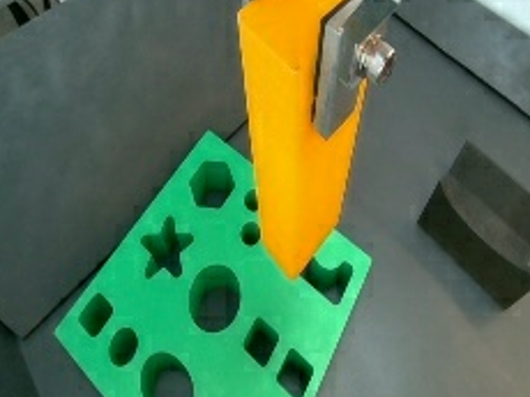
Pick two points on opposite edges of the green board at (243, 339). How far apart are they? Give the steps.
True span ≈ 23.1 cm
Endpoints: (120, 244), (315, 395)
Apparent span = √((315 − 120)² + (395 − 244)²) = 247 px
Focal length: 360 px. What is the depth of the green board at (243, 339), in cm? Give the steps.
Distance = focal length × true span ÷ apparent span = 360 × 23.1 ÷ 247 = 33.7 cm
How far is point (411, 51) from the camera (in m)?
0.602
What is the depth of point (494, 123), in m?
0.536
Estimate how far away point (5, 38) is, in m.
0.355
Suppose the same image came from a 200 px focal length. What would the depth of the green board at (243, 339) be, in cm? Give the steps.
Distance = focal length × true span ÷ apparent span = 200 × 23.1 ÷ 247 = 18.7 cm
